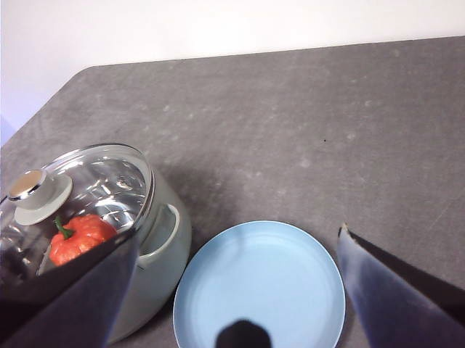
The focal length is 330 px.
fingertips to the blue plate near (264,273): 33 millimetres to the right / 196 millimetres down / 224 millimetres forward
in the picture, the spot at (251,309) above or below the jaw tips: below
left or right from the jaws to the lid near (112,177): left
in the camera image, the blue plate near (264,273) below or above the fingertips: below
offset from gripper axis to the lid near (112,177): 182 millimetres to the left / 107 millimetres down
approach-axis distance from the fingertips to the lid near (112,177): 327 millimetres
